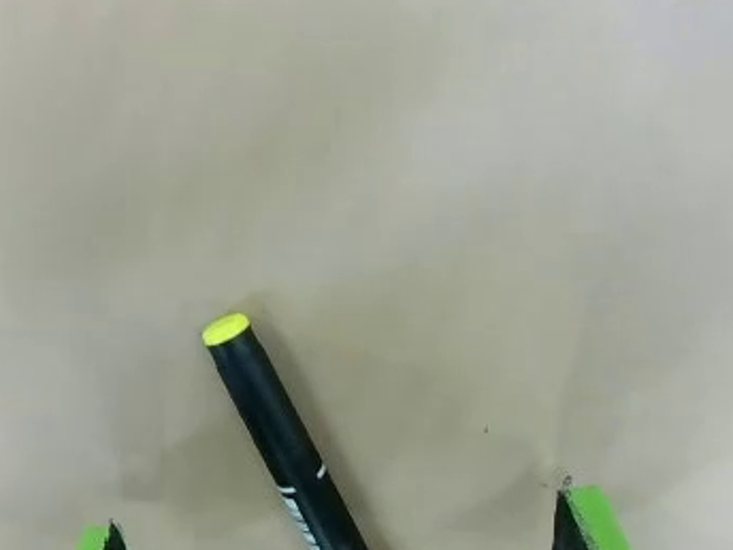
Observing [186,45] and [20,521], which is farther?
[20,521]

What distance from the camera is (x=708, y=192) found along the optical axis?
136mm

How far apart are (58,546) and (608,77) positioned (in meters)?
0.153

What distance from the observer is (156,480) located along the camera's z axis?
0.154 meters

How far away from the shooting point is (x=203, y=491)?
154mm

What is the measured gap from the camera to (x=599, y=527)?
0.121m

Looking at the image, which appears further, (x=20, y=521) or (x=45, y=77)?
(x=20, y=521)

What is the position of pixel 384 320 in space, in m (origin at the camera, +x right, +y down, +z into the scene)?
(0.003, 0.008, 0.143)

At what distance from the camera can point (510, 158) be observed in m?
0.135

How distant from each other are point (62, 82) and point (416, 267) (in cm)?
7.4

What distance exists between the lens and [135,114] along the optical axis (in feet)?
0.436

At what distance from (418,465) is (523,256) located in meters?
0.047

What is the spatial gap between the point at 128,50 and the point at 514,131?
70 millimetres

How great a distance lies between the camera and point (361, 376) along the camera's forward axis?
0.147 meters

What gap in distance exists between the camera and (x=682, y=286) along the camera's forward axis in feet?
0.463

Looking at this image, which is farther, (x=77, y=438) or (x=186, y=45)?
(x=77, y=438)

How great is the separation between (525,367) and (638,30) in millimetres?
66

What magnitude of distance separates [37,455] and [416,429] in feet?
0.267

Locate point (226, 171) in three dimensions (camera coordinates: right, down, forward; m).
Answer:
(-0.025, -0.019, 0.136)

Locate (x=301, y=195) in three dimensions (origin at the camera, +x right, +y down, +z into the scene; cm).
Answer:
(-1.2, -1.4, 13.7)

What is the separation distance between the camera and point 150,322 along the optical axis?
144 mm
